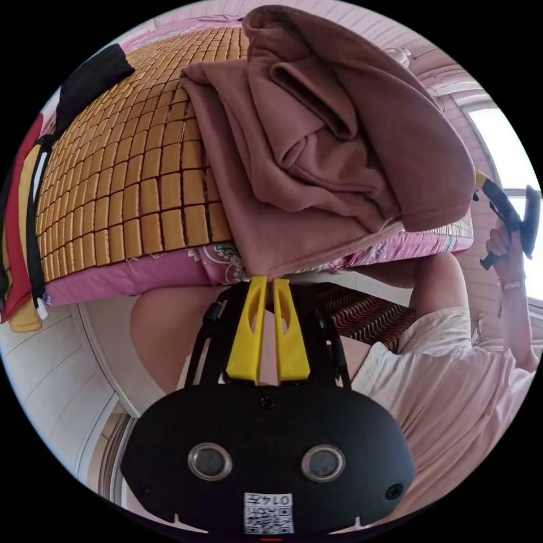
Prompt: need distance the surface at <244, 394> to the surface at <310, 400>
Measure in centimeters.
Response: approx. 2.4 centimeters

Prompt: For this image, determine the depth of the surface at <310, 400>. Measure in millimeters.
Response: approx. 45 millimeters

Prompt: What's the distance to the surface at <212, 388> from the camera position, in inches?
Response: approx. 1.9 inches

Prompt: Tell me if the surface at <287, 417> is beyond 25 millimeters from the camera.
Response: yes

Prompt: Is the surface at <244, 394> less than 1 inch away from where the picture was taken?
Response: no

